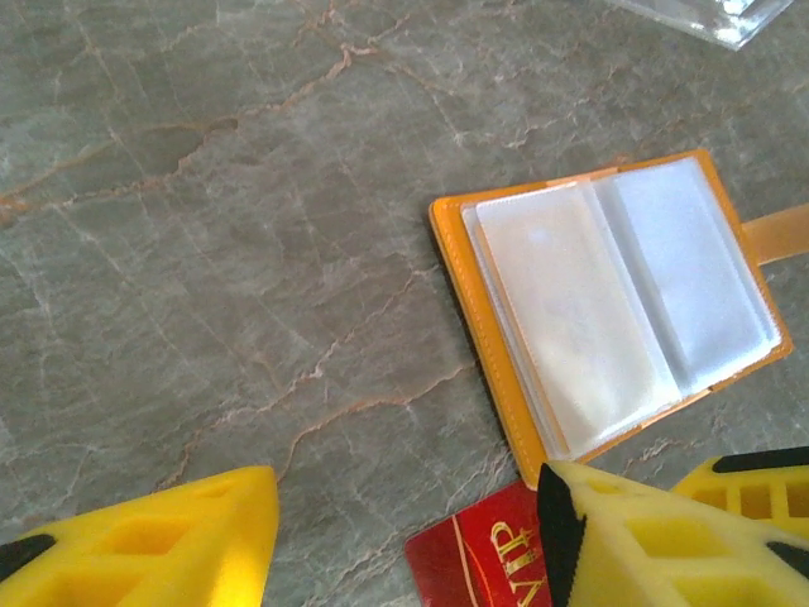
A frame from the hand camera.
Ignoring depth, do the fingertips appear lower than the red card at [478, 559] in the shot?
No.
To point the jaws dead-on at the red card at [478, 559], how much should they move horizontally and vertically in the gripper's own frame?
It's 2.4 cm right and 6.9 cm down in the gripper's frame.
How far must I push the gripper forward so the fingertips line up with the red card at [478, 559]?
3.7 cm or so.
